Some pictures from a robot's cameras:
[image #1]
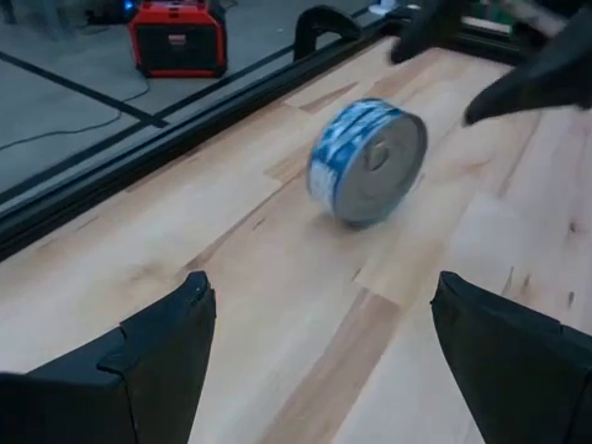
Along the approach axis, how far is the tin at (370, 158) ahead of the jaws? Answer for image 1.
around 15.9 centimetres
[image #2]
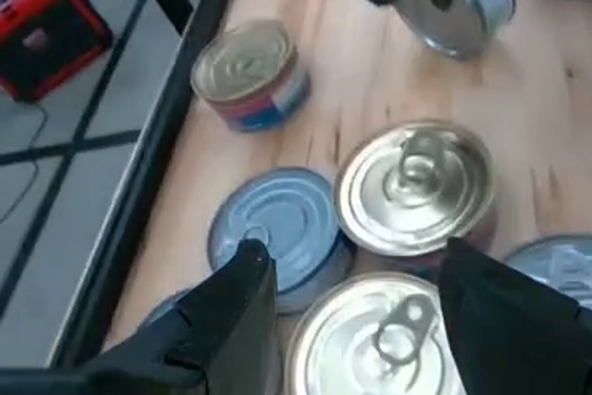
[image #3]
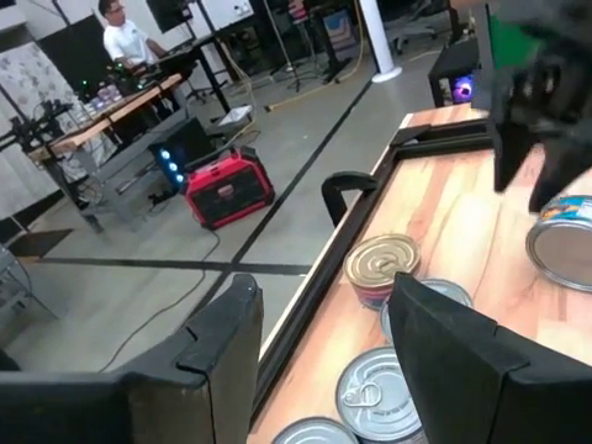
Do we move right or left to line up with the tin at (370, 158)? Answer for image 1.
right
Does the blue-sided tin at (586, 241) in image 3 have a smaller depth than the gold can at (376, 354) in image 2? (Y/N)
N
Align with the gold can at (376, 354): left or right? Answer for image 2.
right
